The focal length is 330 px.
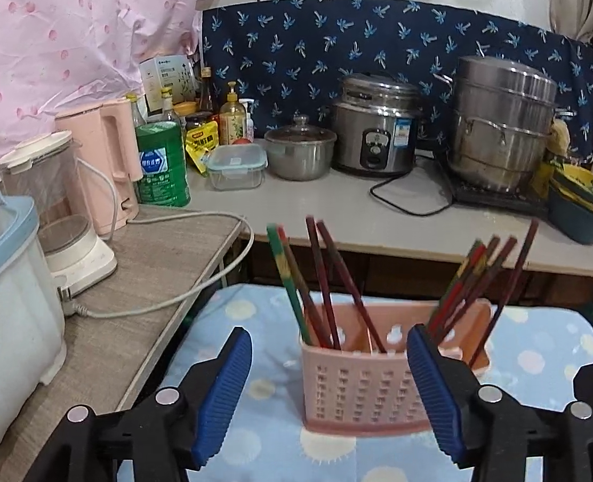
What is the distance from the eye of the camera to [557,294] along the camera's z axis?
664mm

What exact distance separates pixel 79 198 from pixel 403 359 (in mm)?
532

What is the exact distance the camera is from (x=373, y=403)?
28.0 centimetres

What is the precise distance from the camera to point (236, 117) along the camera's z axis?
0.938 metres

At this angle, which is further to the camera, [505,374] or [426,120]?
[426,120]

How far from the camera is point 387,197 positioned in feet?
2.483

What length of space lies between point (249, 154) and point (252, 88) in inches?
16.73

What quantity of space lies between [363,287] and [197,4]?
1054mm

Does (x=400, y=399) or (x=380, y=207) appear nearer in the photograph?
(x=400, y=399)

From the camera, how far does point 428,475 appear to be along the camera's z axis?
0.851ft

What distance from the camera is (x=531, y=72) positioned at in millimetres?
522

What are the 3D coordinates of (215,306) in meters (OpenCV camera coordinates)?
(-0.129, 0.104, 0.504)

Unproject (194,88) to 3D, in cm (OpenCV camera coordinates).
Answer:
(-36.9, -53.5, 103.7)

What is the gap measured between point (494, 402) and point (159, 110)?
41.80 inches

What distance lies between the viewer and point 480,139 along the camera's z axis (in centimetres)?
64.8

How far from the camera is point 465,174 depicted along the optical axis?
0.732 meters

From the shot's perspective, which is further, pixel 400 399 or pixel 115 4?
pixel 115 4
